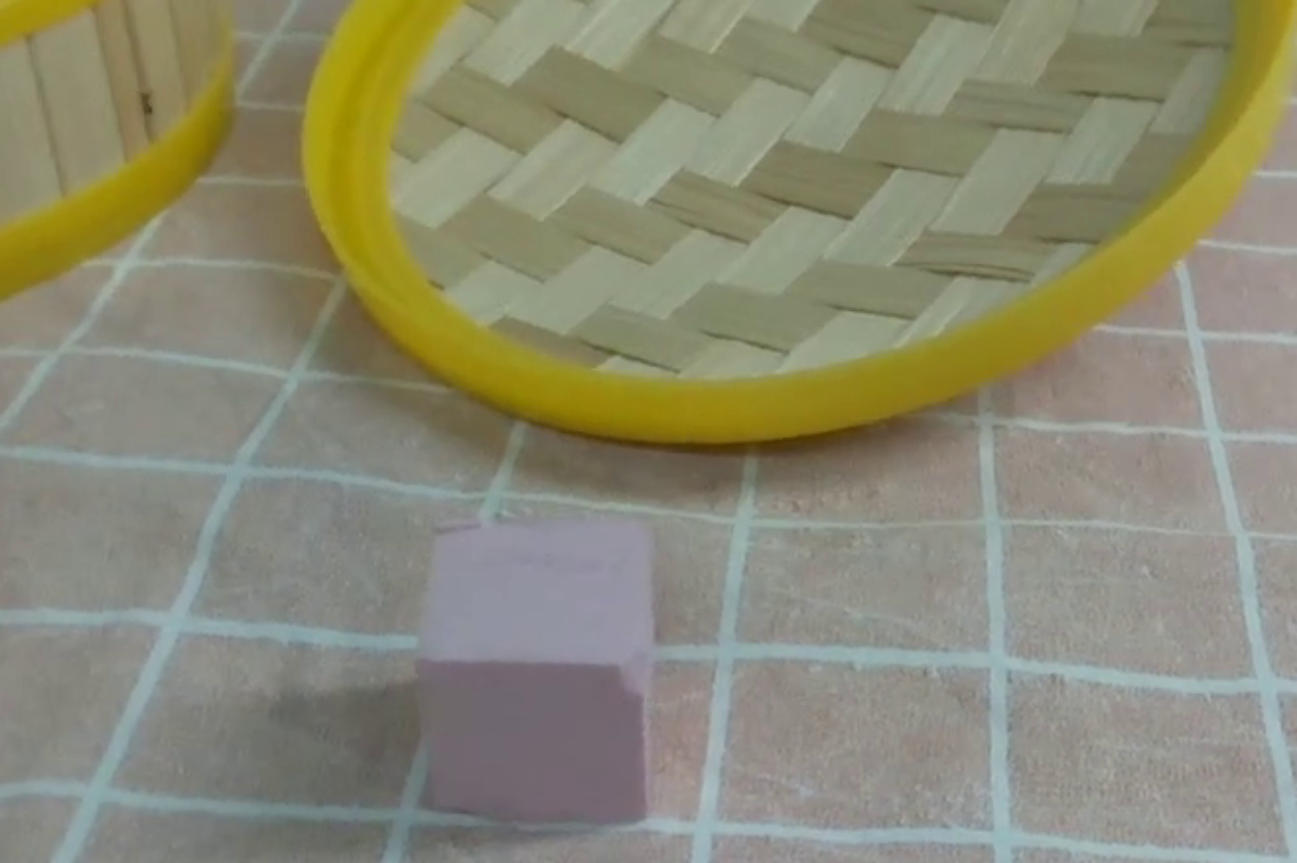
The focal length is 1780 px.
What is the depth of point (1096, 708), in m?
0.312
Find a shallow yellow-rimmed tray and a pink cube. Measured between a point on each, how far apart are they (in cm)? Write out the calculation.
Shallow yellow-rimmed tray: at (757, 170), depth ≈ 41.9 cm
Pink cube: at (537, 619), depth ≈ 27.1 cm
Gap in the image plane ≈ 11.2 cm
Depth gap = 41.9 - 27.1 = 14.8 cm
Total distance = sqrt(gap in the image plane^2 + depth gap^2) = sqrt(11.2^2 + 14.8^2) = 18.6 cm
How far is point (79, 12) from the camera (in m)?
0.382
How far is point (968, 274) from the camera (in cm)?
37.4
